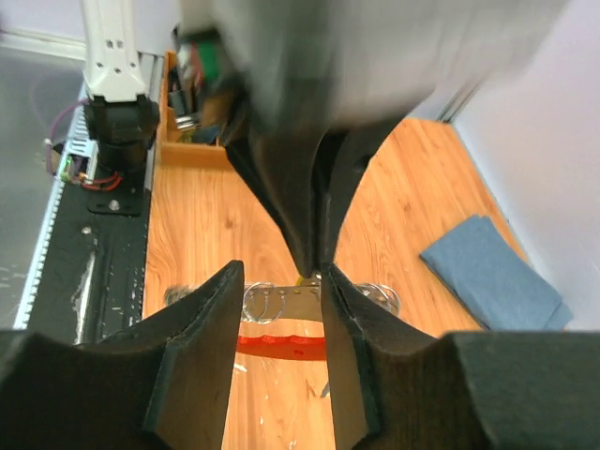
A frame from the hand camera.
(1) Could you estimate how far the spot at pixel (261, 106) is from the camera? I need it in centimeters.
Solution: 9.1
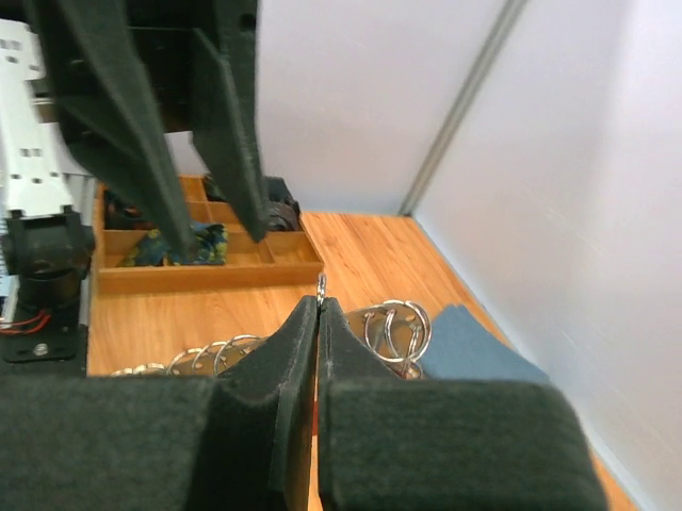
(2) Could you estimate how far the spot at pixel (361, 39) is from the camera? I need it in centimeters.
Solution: 78.1
